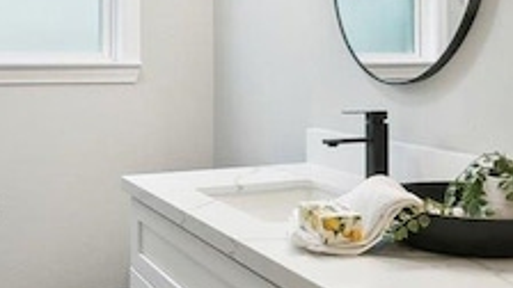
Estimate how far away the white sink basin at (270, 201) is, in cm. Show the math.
Edge pixels: (212, 198), (337, 190)
Actual size: about 32.5 cm
Size in pixels = sqrt((337 - 212)^2 + (198 - 190)^2) = 125 px
Focal length: about 720 px
Depth = focal length * actual size / size in pixels = 720 * 32.5 / 125 = 187.2 cm
